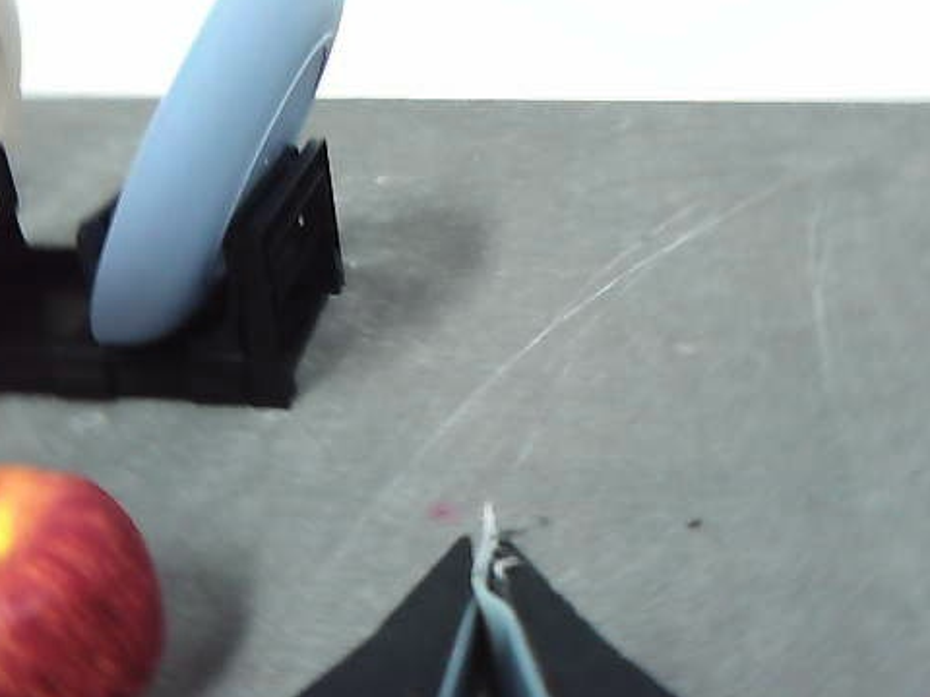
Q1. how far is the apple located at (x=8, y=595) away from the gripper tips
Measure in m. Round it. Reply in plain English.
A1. The straight-line distance between the gripper tips and the apple located at (x=8, y=595) is 0.13 meters.

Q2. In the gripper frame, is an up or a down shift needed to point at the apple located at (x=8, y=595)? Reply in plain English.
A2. For pointing at the apple located at (x=8, y=595), the required vertical shift in gripper coordinates is down.

